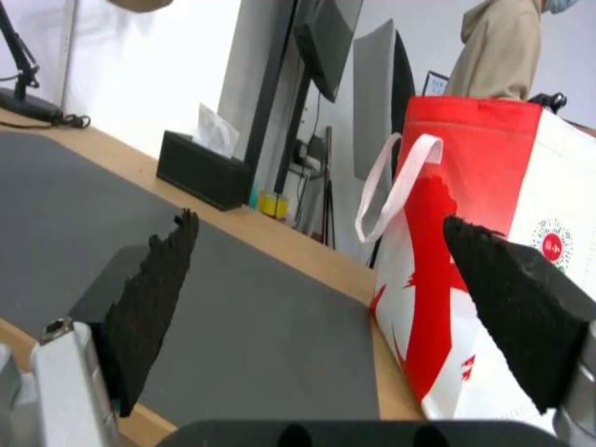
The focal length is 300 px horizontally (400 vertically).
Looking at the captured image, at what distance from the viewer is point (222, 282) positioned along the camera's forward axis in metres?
0.45

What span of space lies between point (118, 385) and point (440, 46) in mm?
3221

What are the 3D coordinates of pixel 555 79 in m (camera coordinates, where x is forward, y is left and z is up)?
(2.567, -2.201, 0.937)

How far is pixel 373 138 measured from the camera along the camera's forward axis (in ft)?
6.06

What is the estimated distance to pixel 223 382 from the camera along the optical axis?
306 millimetres

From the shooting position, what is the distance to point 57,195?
0.47 metres

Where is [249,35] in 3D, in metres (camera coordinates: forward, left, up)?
(0.956, 0.159, 0.453)

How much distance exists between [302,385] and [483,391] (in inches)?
7.66

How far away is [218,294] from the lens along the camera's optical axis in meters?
0.42

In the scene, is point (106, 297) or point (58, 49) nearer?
point (106, 297)

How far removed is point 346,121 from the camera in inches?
115.14

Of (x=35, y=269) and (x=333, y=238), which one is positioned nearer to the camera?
(x=35, y=269)

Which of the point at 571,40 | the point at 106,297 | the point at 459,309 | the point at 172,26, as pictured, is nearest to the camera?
the point at 106,297

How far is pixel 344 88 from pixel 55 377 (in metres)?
3.06

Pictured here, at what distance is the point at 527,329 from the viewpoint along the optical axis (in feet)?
0.28

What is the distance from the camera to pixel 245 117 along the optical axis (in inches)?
43.43

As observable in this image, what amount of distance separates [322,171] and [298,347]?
245.3 cm

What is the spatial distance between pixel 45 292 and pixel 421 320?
16.10 inches

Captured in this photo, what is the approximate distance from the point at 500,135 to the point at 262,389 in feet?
1.04

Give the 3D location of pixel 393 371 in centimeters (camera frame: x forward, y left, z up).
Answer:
(44.1, -13.9, -16.1)

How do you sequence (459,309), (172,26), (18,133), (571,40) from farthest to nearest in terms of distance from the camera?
(571,40)
(172,26)
(18,133)
(459,309)

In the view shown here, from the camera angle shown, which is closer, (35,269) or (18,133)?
(35,269)

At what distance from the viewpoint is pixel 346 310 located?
547 mm
